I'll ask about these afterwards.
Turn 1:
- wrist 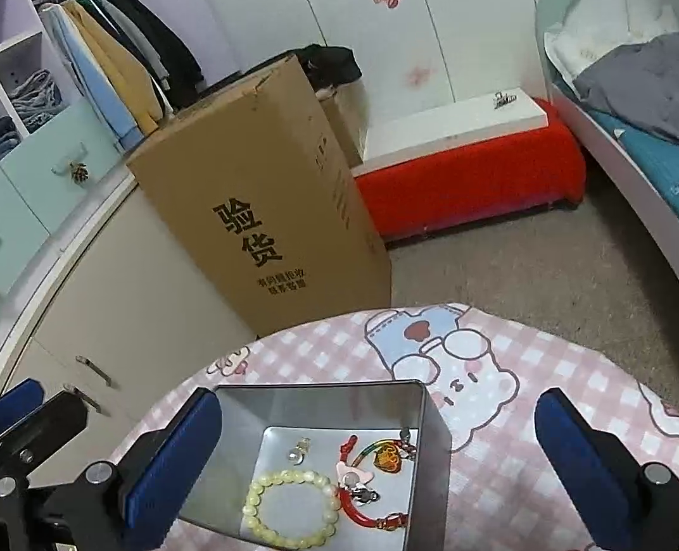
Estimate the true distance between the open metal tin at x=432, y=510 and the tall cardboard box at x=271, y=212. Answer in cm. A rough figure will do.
roughly 86 cm
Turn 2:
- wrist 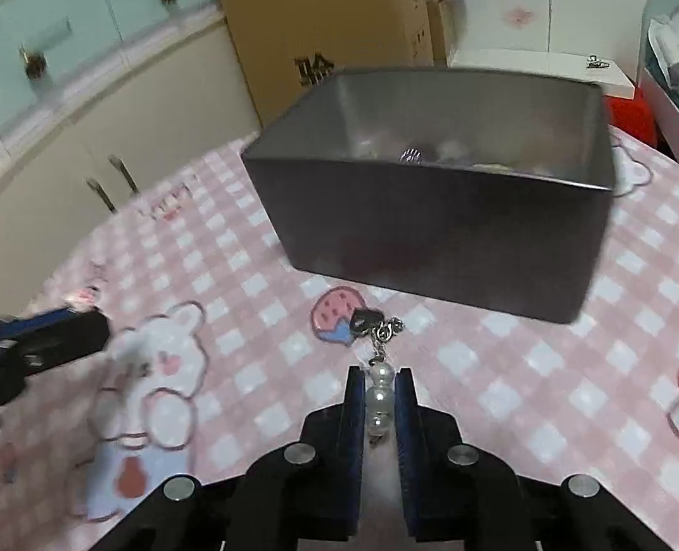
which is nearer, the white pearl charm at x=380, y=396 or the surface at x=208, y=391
The white pearl charm at x=380, y=396 is the nearer one.
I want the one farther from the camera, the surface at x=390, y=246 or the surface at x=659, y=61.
It's the surface at x=659, y=61.
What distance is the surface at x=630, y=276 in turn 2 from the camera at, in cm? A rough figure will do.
It's about 14 cm away.
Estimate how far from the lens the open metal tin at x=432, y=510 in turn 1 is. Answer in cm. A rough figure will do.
16 cm, roughly.
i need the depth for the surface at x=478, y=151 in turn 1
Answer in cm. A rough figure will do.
It's roughly 112 cm from the lens.
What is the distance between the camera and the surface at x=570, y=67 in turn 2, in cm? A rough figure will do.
102 cm from the camera.
